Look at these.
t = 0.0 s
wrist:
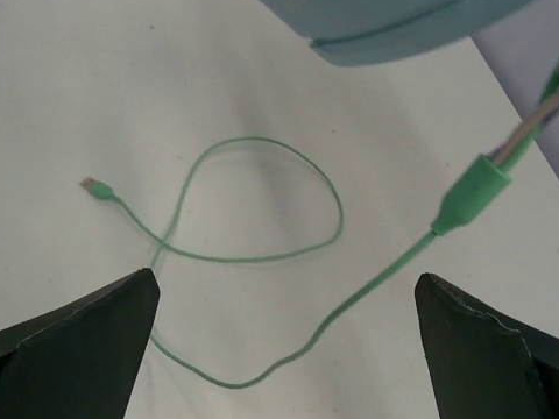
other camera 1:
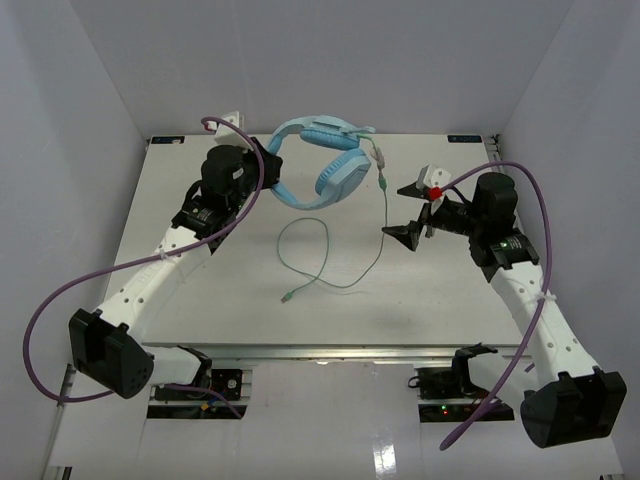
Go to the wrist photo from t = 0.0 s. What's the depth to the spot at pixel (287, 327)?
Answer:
roughly 16.7 inches
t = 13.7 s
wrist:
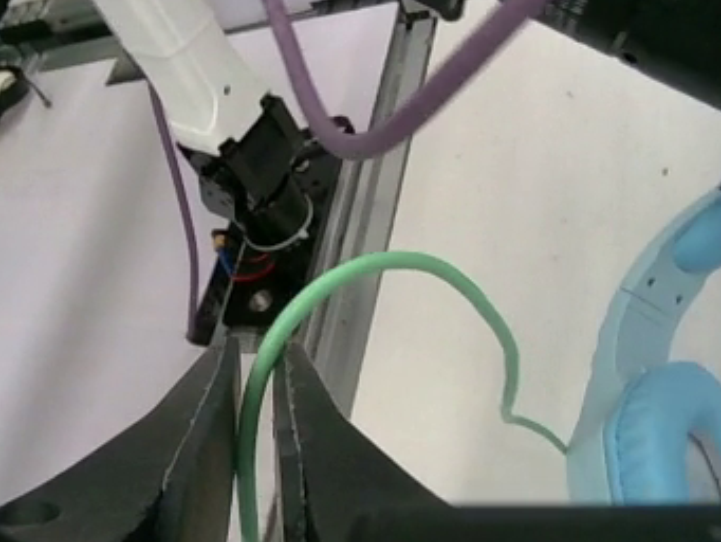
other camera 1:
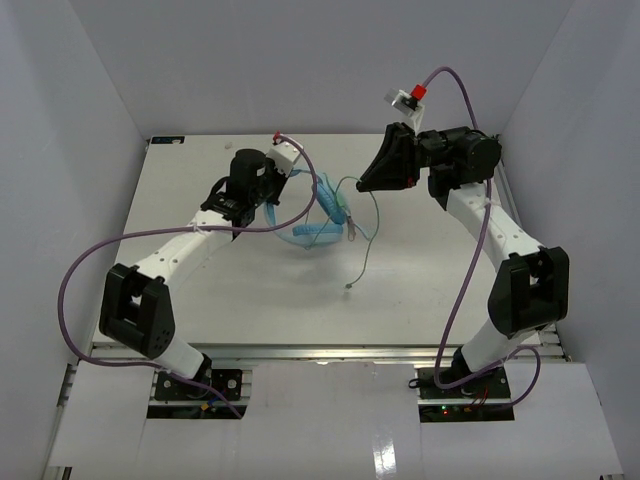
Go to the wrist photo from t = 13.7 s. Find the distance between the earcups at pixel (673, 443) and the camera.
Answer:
roughly 13.4 inches
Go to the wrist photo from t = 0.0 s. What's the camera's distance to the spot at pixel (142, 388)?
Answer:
roughly 14.7 inches
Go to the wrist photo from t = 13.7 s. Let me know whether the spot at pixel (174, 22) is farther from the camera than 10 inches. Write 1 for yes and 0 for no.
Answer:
1
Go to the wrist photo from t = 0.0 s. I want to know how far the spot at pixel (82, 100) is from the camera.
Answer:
roughly 19.9 inches
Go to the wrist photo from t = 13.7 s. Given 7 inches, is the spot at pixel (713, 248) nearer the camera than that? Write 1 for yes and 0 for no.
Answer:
0
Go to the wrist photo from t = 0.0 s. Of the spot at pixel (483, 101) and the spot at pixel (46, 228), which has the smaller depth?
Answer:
the spot at pixel (46, 228)
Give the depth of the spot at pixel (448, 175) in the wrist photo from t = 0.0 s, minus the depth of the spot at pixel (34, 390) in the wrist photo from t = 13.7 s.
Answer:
-6.4 inches
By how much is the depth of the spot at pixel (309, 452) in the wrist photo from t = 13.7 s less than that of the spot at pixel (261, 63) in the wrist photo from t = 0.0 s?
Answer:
19.7 inches
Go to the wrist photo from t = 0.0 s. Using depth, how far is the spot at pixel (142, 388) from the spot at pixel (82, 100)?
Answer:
roughly 12.2 inches
